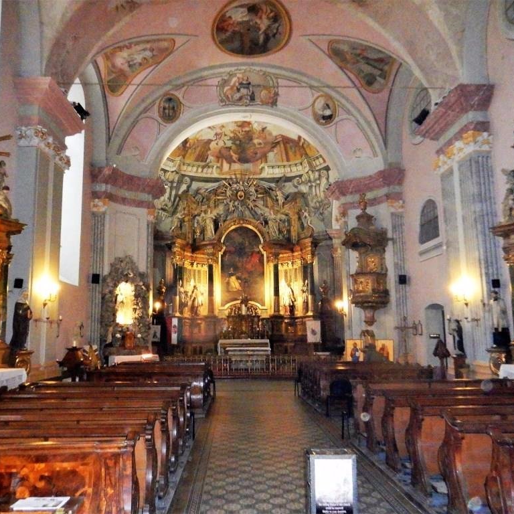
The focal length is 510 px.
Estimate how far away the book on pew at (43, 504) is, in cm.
263.3
